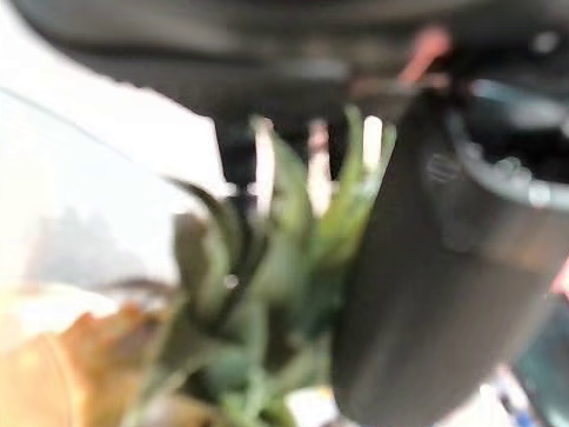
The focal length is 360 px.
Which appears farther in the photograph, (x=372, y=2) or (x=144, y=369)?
(x=144, y=369)

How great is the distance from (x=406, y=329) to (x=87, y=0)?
0.239 ft

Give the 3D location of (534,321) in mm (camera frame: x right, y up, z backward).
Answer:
(46, -20, -61)

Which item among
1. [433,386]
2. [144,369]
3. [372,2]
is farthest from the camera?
[144,369]

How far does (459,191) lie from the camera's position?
5.2 centimetres

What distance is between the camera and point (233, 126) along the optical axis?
0.09 m

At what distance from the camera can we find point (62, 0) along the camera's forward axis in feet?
0.17

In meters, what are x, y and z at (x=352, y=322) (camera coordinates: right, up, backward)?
(0.016, -0.026, -0.081)

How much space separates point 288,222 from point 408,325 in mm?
46

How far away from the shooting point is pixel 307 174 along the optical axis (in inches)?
4.19

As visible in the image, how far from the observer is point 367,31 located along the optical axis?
0.05 meters

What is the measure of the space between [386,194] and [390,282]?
1.7cm

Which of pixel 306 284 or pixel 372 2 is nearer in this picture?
pixel 372 2

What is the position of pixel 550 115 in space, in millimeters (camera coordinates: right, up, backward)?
(42, 15, -54)

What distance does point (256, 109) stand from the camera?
74 millimetres

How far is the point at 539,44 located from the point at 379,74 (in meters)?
0.02

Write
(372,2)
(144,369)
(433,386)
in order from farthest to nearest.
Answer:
(144,369), (433,386), (372,2)

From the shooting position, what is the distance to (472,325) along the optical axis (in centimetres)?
6.1

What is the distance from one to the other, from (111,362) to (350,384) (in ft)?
0.21

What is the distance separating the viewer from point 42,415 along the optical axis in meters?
0.10

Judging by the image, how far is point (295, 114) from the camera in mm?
75

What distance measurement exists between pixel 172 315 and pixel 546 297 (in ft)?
0.29

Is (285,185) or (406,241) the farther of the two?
(285,185)
